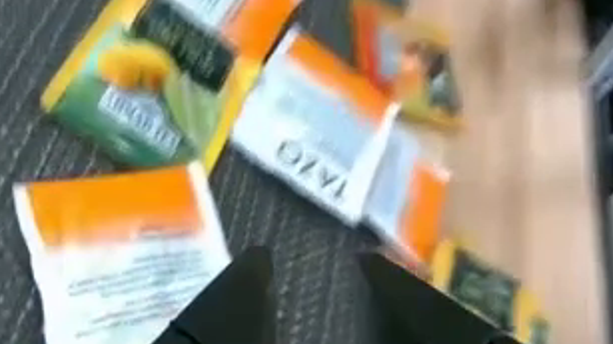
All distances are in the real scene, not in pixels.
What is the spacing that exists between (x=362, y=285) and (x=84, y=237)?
0.126 meters

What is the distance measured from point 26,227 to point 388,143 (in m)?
0.178

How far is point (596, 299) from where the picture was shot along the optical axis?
38.7 centimetres

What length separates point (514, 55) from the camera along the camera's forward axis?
17.69 inches

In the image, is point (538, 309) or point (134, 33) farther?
point (538, 309)

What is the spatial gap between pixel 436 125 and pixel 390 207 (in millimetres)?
76

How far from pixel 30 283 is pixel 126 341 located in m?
0.033

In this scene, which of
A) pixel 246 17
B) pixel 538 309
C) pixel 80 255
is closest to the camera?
pixel 80 255

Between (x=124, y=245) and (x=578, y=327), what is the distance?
10.50 inches

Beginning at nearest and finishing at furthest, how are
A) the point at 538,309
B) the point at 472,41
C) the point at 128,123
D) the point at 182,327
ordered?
the point at 182,327, the point at 128,123, the point at 538,309, the point at 472,41

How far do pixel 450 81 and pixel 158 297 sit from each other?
238 millimetres

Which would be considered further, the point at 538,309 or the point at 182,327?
the point at 538,309

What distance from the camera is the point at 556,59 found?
490 mm

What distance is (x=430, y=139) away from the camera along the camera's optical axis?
34.4 centimetres

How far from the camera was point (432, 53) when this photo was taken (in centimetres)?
37.9

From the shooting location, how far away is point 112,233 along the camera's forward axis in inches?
7.99

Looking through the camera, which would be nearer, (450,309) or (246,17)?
(450,309)

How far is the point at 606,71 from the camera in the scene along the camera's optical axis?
516mm

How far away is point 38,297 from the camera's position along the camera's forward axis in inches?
7.24

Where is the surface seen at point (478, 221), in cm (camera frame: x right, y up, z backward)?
(8.8, -2.5, -34.2)

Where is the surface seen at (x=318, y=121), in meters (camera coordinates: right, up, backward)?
(0.005, 0.023, -0.287)

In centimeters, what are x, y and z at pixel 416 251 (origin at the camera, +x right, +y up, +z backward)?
(4.8, -3.5, -29.4)

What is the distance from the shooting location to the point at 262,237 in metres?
0.246
